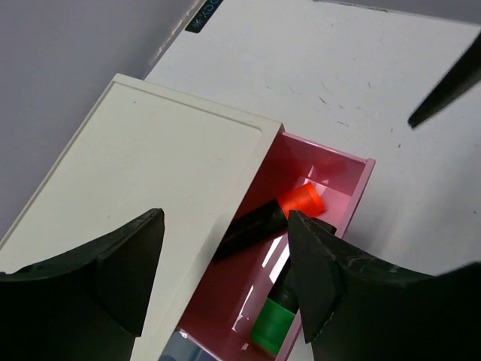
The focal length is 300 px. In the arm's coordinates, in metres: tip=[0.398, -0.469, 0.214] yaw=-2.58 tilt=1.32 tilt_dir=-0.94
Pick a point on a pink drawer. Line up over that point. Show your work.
Pink drawer: at (221, 313)
Spot straight below the gripper: (263, 256)
Offset right in the image ≈ -0.036 m
Offset up in the image ≈ -0.045 m
Image right, in the arm's axes = (cos(yaw), sin(yaw)) = (cos(-2.58), sin(-2.58)) = (-0.846, -0.533)
Image up, in the arm's axes = (-sin(yaw), cos(yaw)) = (0.533, -0.846)
Move = offset right * image right + offset up * image up = -0.036 * (-0.846, -0.533) + (-0.045) * (0.533, -0.846) = (0.006, 0.057) m
New position = tip + move = (0.398, -0.469) + (0.006, 0.057) = (0.404, -0.412) m
Distance to move = sqrt(0.006^2 + 0.057^2) = 0.057 m
Lined up to begin with (within 0.02 m)? 0.057 >= 0.02, so no
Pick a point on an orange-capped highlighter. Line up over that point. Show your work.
Orange-capped highlighter: at (263, 223)
Spot straight below the gripper: (263, 256)
Offset right in the image ≈ 0.003 m
Offset up in the image ≈ 0.025 m
Image right, in the arm's axes = (cos(yaw), sin(yaw)) = (cos(-2.58), sin(-2.58)) = (-0.846, -0.533)
Image up, in the arm's axes = (-sin(yaw), cos(yaw)) = (0.533, -0.846)
Move = offset right * image right + offset up * image up = 0.003 * (-0.846, -0.533) + 0.025 * (0.533, -0.846) = (0.011, -0.023) m
New position = tip + move = (0.398, -0.469) + (0.011, -0.023) = (0.409, -0.492) m
Distance to move = sqrt(0.011^2 + (-0.023)^2) = 0.025 m
Lined up to begin with (within 0.02 m)? 0.025 >= 0.02, so no
